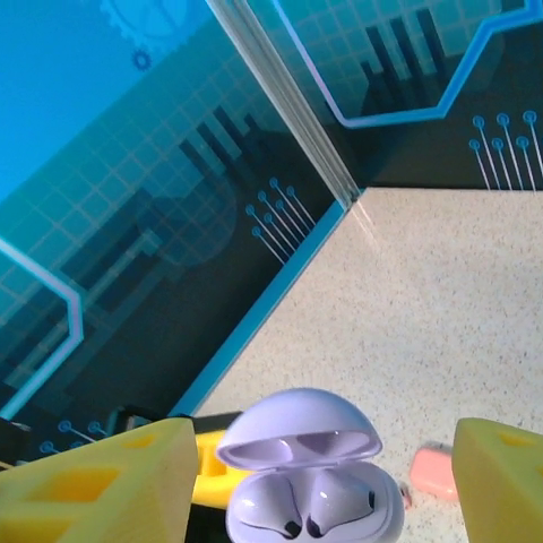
[INFO] the case near (316, 498) axial distance ahead of gripper (centimetres): 0.9
[INFO] lateral and vertical end effector move to the case near (316, 498) (centimetres; positive means right and up): (-0.2, -3.0)
